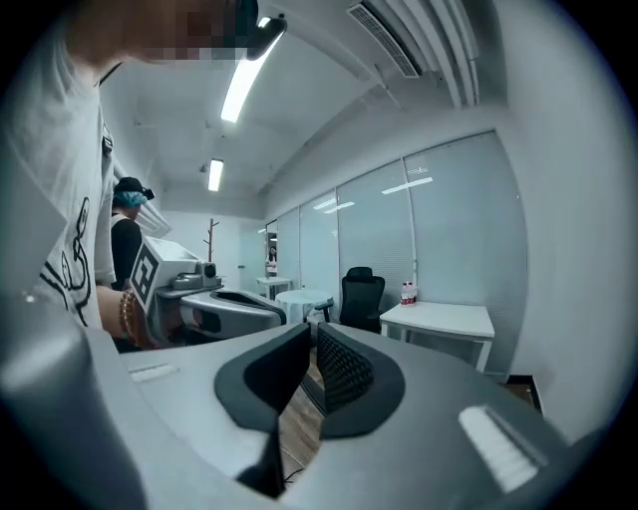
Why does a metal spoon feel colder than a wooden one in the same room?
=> Metal conducts heat away from your hand faster than wood does.
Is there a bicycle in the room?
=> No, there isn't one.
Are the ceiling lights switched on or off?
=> The ceiling lights are switched on.
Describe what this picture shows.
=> A wide fisheye view from a gripper shows a white room with people on the left, pale tables, a black office chair and a wall of glass panels.
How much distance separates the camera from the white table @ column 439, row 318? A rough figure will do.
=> 84 centimeters
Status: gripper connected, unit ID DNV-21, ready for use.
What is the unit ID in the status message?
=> The unit ID is DNV-21.
